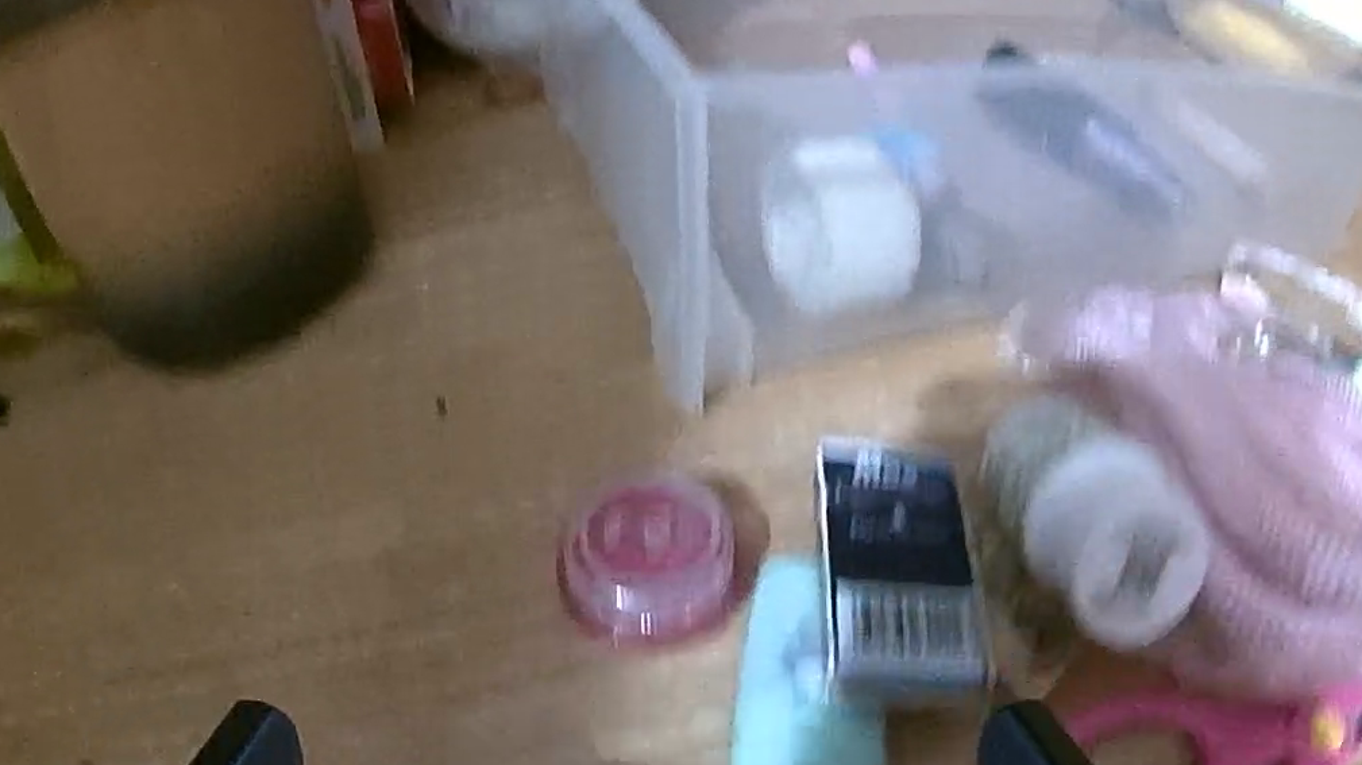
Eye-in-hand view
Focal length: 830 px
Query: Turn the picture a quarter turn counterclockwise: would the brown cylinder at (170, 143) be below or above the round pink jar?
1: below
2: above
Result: 1: below
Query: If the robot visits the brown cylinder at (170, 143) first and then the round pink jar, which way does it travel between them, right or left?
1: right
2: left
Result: 1: right
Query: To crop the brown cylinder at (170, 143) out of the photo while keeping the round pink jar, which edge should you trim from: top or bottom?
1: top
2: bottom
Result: 1: top
